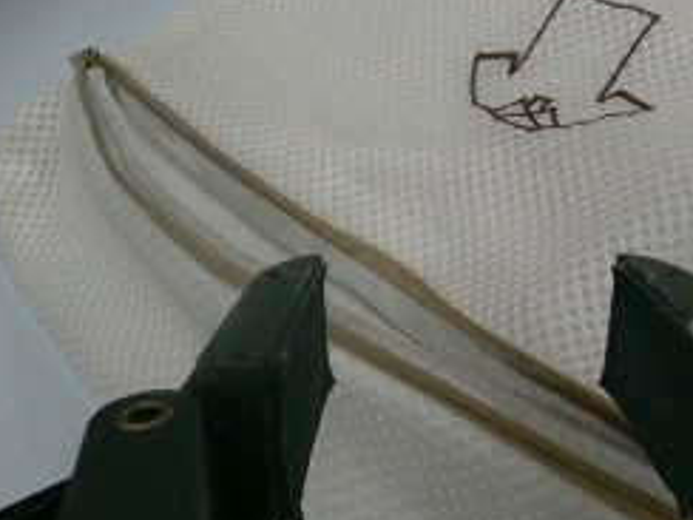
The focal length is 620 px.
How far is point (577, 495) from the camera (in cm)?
13.1
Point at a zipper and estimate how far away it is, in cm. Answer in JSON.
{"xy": [203, 248], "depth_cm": 17.6}
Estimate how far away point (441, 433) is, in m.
0.139
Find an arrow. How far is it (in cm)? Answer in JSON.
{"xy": [558, 66], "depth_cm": 20.0}
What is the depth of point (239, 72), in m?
0.220
